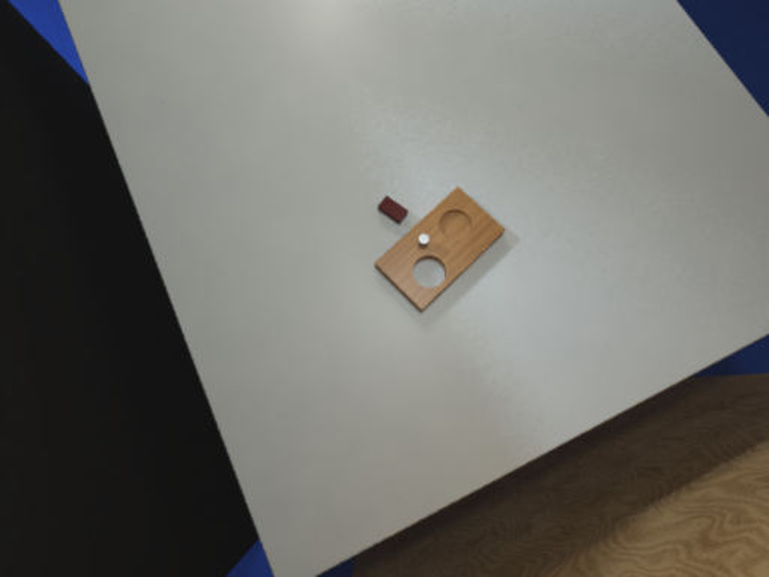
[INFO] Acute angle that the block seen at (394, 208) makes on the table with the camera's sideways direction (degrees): 37
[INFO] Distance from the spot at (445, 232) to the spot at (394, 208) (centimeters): 7.8
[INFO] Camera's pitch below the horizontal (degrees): 76
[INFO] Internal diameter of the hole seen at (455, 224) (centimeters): 4.5
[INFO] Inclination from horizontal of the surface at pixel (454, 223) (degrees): 0
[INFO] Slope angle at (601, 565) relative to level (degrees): 90
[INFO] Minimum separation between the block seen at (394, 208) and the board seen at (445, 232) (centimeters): 1.9
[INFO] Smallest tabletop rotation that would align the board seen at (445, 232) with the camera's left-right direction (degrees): 44
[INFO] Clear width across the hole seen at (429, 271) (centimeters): 4.5
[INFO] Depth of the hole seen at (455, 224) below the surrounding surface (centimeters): 0.5
